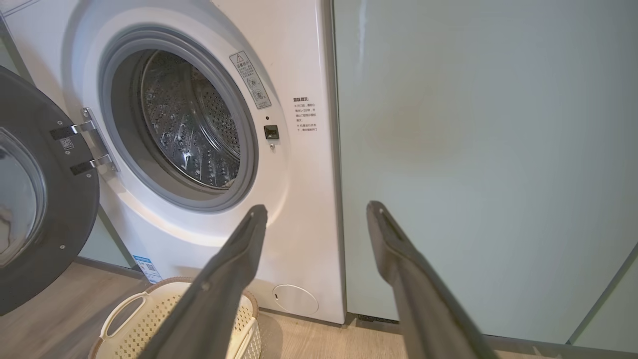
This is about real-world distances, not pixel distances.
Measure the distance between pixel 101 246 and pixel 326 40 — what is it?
844 millimetres

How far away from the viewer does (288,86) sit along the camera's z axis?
323 millimetres

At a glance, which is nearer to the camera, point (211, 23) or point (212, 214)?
point (211, 23)

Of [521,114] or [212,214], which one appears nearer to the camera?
[521,114]

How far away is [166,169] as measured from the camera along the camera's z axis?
0.555 metres

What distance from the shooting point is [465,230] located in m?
0.363

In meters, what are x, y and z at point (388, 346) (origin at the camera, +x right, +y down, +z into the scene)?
(0.153, 0.377, 0.539)

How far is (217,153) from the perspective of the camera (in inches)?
19.81

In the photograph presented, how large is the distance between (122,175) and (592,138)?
31.78 inches

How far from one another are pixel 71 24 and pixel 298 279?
1.986 ft

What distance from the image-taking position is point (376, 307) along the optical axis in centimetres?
49.9

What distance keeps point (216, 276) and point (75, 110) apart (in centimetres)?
62.5

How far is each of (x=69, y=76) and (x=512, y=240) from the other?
80.2cm

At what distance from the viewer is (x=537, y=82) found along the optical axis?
0.254 m

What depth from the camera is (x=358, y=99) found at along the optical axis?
0.310 meters

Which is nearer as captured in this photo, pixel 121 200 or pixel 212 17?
pixel 212 17

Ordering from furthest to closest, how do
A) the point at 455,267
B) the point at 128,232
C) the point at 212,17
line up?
the point at 128,232 → the point at 455,267 → the point at 212,17

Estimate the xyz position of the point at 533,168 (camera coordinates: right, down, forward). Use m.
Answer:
(0.268, -0.014, 0.298)

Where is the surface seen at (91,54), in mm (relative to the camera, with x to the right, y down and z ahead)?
(-393, -216, 393)

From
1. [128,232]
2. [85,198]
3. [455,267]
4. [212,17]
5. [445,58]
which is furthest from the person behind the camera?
[128,232]

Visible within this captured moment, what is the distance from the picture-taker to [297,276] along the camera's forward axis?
1.680 ft

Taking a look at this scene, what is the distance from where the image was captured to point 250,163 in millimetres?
424

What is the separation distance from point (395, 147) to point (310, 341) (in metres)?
0.500
